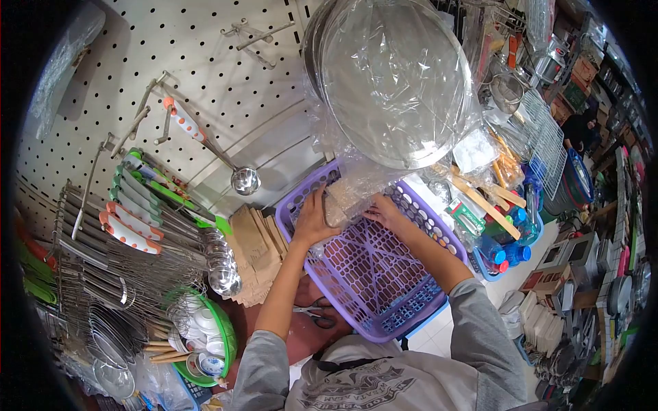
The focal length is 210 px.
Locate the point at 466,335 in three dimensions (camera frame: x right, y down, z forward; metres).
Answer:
(0.208, 0.208, 0.246)

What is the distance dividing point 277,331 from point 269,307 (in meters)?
0.051

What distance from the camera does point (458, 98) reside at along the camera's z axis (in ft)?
0.977

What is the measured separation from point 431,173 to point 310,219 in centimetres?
40.1

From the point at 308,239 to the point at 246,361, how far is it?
0.973 ft

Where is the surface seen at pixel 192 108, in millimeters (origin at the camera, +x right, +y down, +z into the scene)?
(-207, -141, 224)

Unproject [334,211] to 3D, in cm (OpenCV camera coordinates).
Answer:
(-0.7, 1.1, 56.7)

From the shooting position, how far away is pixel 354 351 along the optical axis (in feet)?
1.374

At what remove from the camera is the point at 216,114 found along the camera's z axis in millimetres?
261

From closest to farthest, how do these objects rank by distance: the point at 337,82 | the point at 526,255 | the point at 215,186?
the point at 337,82
the point at 215,186
the point at 526,255

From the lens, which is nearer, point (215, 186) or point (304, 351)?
point (215, 186)

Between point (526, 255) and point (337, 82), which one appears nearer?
point (337, 82)

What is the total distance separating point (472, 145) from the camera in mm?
578

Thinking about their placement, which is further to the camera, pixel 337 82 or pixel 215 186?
pixel 215 186

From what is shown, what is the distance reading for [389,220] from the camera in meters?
0.500

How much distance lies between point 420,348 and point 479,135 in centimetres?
126.6

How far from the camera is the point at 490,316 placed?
0.249 metres

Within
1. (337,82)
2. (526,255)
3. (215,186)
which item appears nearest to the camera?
(337,82)

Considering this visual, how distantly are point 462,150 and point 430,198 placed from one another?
0.635ft

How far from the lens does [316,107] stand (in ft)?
0.891

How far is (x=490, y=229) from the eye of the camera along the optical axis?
0.702 metres

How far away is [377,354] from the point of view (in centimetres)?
38.8

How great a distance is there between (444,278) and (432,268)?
37mm
